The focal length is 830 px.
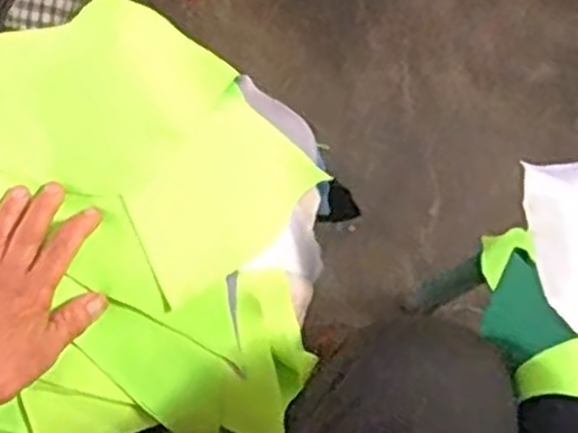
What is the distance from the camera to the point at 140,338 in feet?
1.801

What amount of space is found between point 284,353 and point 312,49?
0.568 m

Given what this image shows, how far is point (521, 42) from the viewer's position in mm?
1089

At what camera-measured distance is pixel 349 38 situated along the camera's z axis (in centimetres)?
106.3

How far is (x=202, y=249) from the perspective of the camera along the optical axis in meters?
0.573

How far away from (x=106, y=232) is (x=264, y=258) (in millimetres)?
111

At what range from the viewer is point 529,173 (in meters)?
0.515

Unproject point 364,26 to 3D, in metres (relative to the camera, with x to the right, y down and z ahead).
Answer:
(0.096, -0.244, 1.072)

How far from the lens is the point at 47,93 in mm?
625

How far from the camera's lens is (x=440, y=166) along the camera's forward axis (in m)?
1.017

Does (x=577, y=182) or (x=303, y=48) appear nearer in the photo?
(x=577, y=182)

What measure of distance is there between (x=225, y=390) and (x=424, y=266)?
0.465 meters

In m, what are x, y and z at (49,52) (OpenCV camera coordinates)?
(-0.189, -0.130, 0.638)

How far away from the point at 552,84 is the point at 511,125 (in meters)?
0.082

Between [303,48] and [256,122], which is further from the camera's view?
[303,48]

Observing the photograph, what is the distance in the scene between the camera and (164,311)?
21.67 inches

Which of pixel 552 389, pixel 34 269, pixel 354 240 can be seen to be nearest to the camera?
pixel 552 389

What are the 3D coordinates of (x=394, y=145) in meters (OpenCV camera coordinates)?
(0.126, -0.086, 1.018)

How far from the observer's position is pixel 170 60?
25.09 inches

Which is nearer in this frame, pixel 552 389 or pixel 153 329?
pixel 552 389

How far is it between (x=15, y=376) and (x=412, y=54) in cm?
72.5

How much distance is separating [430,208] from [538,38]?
0.283 metres

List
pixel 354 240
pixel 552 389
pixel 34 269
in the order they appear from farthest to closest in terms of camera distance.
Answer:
pixel 354 240, pixel 34 269, pixel 552 389
